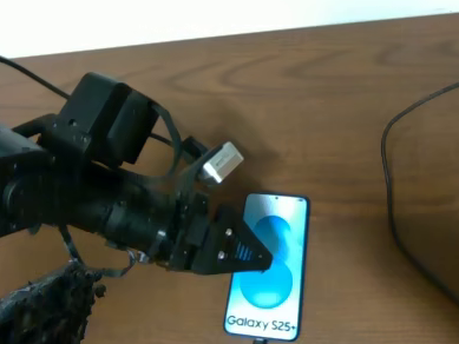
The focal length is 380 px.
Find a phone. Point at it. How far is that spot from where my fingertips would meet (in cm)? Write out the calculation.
Where the fingertips would meet: at (273, 300), depth ~ 9.5 cm
Phone: at (263, 304), depth ~ 38.9 cm
Forward = object depth - fingertip depth = 38.9 - 9.5 = 29.4 cm
Right of the fingertips ~ -1.1 cm
Down from the fingertips ~ 11.3 cm
Straight-line distance = sqrt(forward**2 + right**2 + down**2) = sqrt(29.4**2 + (-1.1)**2 + 11.3**2) = 31.5 cm
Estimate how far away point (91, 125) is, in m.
0.272
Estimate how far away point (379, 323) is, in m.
0.371
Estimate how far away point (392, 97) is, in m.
0.529
